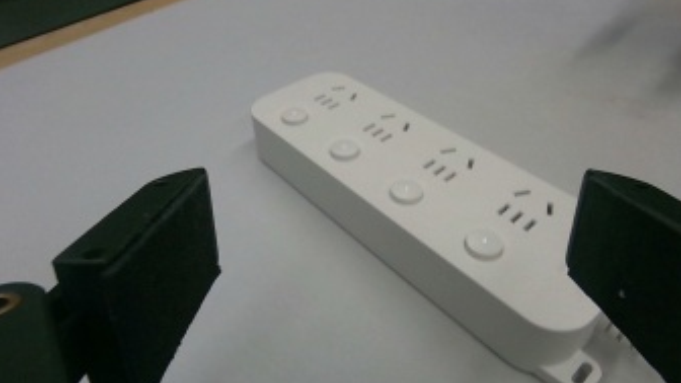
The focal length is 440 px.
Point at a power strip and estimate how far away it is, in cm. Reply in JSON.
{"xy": [463, 221], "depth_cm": 18.2}
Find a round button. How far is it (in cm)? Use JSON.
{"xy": [485, 246], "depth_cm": 17.0}
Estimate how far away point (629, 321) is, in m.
0.08
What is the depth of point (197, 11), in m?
0.45
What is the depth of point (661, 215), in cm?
7.6
